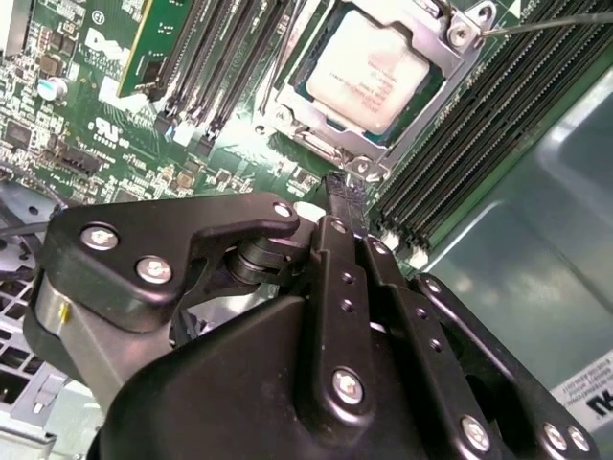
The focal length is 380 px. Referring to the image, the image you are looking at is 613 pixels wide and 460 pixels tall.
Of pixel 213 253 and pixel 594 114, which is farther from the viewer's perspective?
pixel 594 114

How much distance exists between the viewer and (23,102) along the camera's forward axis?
18.0cm

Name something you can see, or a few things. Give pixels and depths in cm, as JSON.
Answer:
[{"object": "chip", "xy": [369, 72], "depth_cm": 16.4}, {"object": "metal cover", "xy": [436, 43], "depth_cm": 15.9}]

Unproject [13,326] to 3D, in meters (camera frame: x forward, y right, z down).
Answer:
(0.209, -0.162, 0.055)

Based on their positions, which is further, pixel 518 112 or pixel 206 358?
pixel 518 112

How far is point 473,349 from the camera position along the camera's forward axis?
10.2 cm

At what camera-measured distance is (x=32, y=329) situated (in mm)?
78

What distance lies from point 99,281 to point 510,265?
165mm

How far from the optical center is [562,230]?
154mm

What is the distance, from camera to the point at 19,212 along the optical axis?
0.734 feet

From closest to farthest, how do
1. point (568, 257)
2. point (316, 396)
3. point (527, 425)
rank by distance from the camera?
point (316, 396) → point (527, 425) → point (568, 257)

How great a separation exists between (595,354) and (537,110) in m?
0.112

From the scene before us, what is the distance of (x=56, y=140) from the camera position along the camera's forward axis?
0.189 m

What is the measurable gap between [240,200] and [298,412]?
0.205 ft

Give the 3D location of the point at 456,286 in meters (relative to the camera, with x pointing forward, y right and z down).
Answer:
(0.193, 0.077, 0.030)

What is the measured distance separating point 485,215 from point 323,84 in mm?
109

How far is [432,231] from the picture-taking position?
0.210 m

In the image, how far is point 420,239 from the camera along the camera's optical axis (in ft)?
0.682
